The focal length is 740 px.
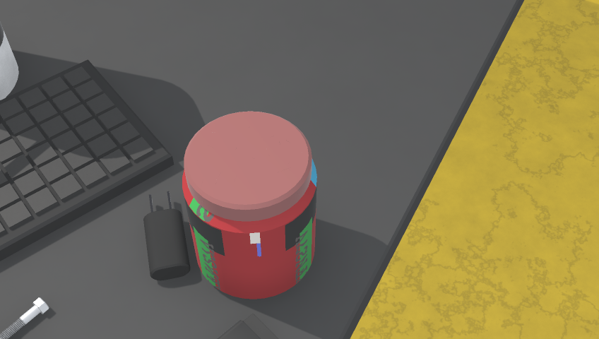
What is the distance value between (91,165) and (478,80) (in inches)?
12.52

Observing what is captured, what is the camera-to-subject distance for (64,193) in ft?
1.669

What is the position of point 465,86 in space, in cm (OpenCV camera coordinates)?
(13.5, -6.7, 59.9)

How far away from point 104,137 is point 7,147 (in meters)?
0.069

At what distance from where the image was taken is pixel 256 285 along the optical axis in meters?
0.457

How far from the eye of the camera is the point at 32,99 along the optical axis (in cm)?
56.5

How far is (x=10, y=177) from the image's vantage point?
52.1cm

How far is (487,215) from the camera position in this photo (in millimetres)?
1478

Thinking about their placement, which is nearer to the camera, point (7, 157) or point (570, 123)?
point (7, 157)

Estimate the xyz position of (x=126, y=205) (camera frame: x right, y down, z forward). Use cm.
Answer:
(-12.3, 2.6, 52.3)

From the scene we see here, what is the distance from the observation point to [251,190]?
0.405m

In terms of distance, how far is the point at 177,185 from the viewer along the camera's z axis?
53.5 cm

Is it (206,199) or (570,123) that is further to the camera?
(570,123)

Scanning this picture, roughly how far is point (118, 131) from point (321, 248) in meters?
0.175

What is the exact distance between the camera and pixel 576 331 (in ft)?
4.327

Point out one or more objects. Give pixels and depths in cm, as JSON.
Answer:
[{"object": "jar", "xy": [251, 203], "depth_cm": 39.9}]

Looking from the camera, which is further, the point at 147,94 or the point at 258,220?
the point at 147,94

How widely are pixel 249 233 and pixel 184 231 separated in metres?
0.100
